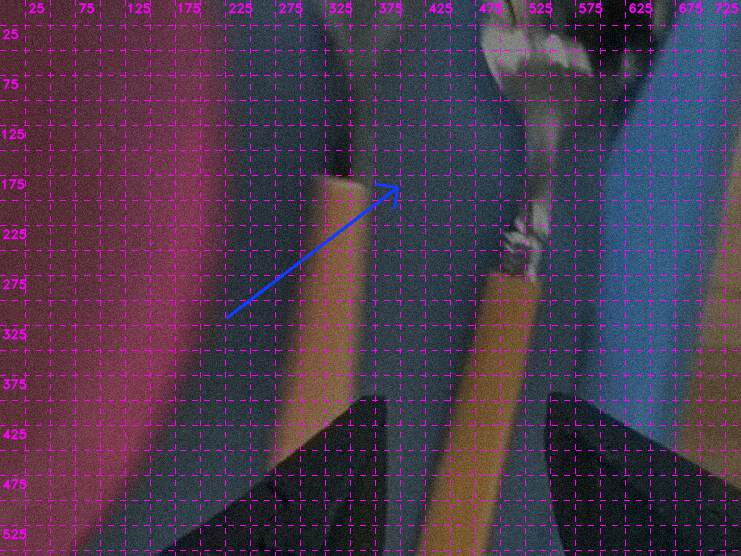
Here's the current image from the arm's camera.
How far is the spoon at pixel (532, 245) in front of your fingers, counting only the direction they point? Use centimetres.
6 cm
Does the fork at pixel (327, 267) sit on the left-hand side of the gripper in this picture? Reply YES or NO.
YES
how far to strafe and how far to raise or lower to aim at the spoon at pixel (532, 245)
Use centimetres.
2 cm right; 1 cm up
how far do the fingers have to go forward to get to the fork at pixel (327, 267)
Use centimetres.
5 cm
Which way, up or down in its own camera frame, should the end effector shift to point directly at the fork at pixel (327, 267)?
up
